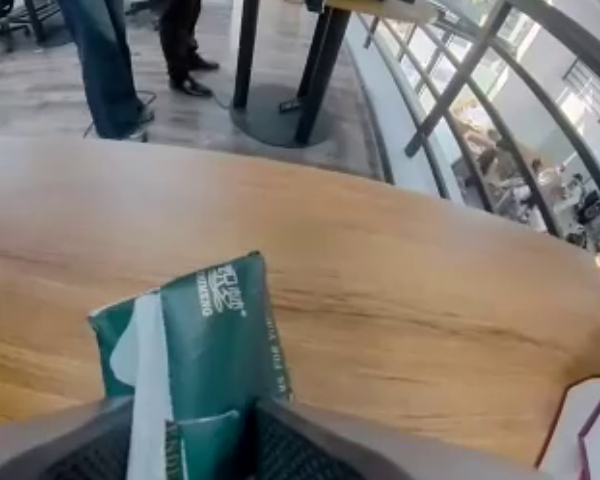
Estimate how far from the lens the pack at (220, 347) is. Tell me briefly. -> Its depth is about 3.7 inches.
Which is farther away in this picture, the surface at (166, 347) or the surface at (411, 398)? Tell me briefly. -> The surface at (411, 398) is further.
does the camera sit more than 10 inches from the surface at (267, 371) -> no
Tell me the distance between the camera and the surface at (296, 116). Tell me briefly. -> I'd estimate 59.9 inches.
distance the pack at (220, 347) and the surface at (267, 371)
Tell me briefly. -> Roughly 0.8 inches.
